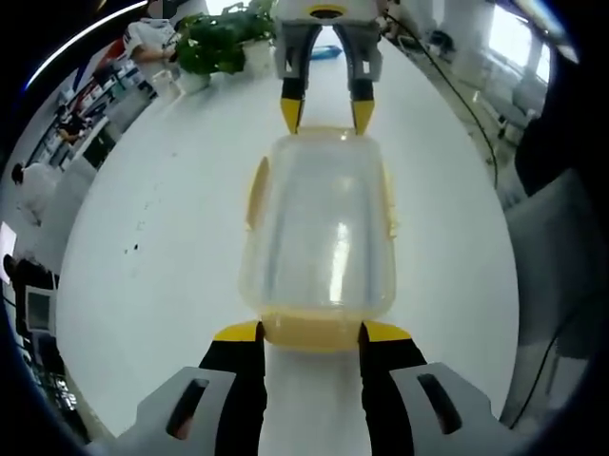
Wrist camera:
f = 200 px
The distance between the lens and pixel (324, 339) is 4.1 inches.
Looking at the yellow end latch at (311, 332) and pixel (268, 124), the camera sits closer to the yellow end latch at (311, 332).
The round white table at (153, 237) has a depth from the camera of 9.7 inches.
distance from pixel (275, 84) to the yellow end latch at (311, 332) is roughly 21.0 inches
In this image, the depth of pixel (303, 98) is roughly 6.6 inches.
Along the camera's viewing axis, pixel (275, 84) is 16.2 inches out.
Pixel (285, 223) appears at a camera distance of 8.6 inches.
